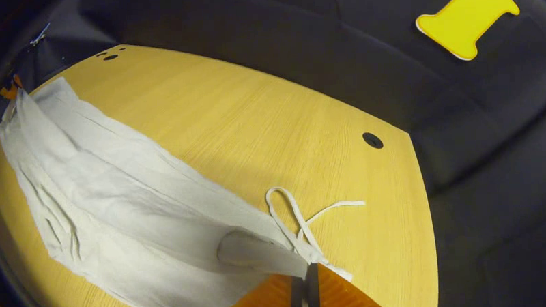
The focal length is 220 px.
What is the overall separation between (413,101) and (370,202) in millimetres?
358

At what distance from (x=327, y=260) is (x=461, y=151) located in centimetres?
55.2

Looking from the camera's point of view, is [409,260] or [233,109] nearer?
[409,260]

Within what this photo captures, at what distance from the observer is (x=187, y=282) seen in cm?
16.8

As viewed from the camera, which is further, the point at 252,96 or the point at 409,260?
the point at 252,96

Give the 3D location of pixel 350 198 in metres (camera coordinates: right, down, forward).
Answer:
(0.118, 0.078, 0.313)

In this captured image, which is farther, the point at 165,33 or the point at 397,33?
the point at 165,33

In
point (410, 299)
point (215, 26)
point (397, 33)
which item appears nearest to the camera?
point (410, 299)

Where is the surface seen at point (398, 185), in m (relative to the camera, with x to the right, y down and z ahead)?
(0.236, 0.067, 0.362)

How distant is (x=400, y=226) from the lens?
28.8 centimetres

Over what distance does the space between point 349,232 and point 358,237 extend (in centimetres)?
1.6

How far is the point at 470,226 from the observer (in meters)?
0.39

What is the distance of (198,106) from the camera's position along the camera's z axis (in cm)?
41.7

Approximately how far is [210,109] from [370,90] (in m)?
0.38

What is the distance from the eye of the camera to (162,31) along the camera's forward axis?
0.48 metres

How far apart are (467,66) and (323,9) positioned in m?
0.36

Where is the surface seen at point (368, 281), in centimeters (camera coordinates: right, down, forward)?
(11.3, 17.8, 20.7)

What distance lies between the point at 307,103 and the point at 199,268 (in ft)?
1.49

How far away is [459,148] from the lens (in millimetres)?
460

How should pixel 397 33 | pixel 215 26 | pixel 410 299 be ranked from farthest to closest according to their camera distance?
1. pixel 215 26
2. pixel 397 33
3. pixel 410 299

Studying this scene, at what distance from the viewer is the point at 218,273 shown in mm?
181

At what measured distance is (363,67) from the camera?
44.2 centimetres

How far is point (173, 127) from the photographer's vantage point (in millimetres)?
356
